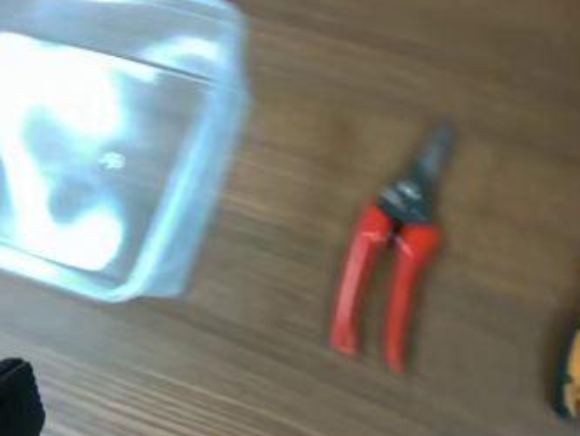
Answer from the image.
(1) Quick sanity check: the surface at (65, 91) more than 0.18 meters out from the camera? True or false?
Solution: true
(2) How far does the camera sit from the surface at (462, 42) in metres? Number only.
Solution: 0.412
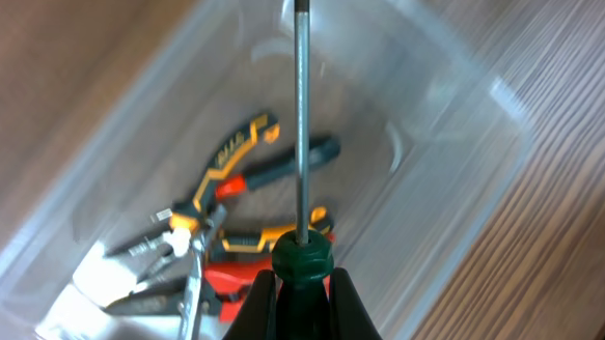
(3) Quick sanity check: the surface at (484, 192) more than 0.4 meters out from the camera? True or false?
Solution: false
(4) How far does the camera sit from the surface at (200, 266) in metres? Number only.
Solution: 0.230
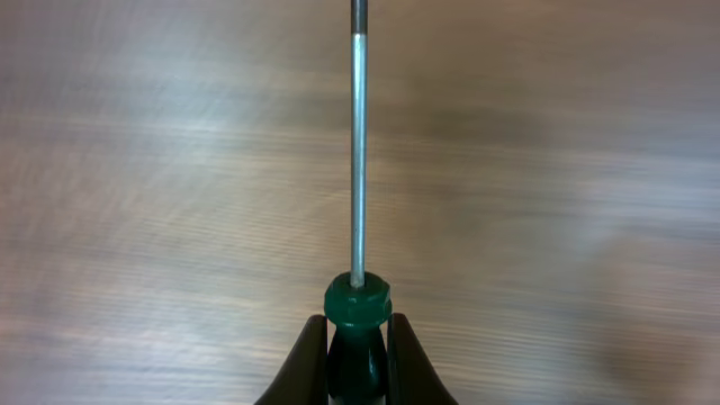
(5) Quick sanity check: the surface at (33, 92) more than 0.3 meters out from the camera? True or false?
Solution: false
(6) How far does the camera sit from the surface at (471, 212) in metres? Number only.
Solution: 0.179
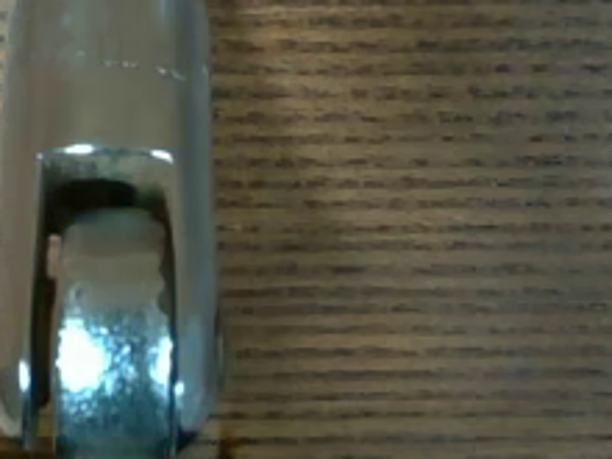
(7) Quick sanity check: the surface at (79, 248) more than 0.045 meters out from the camera? True or false?
Solution: true
(8) How far does the camera sit from the surface at (360, 287) in metres? Number only.
Solution: 0.095
